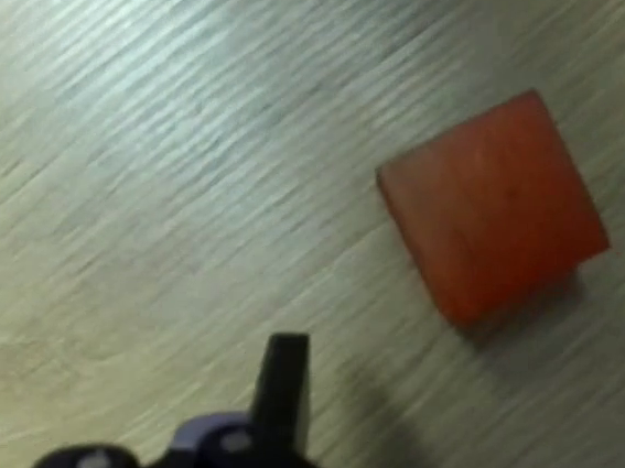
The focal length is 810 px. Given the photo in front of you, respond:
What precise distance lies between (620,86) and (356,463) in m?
0.12

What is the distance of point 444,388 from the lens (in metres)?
0.20

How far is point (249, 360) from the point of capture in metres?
0.21

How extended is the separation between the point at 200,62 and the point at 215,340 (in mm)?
72

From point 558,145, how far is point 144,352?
115mm

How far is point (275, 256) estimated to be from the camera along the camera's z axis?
0.687 feet

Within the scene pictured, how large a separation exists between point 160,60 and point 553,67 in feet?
0.33

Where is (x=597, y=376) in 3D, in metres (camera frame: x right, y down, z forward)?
(0.074, 0.037, 0.203)

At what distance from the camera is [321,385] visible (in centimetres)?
20.7

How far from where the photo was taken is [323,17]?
0.21 meters

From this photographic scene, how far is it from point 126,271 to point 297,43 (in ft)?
0.24

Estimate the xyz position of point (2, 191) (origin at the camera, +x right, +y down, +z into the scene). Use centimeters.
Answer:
(-7.9, -1.1, 21.4)

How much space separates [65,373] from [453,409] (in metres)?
0.10

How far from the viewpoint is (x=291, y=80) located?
0.694 ft

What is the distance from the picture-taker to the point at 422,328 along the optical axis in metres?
0.21

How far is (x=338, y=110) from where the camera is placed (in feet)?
0.69

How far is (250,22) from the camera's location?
8.39 inches

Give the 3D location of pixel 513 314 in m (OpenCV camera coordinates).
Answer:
(0.052, 0.021, 0.205)
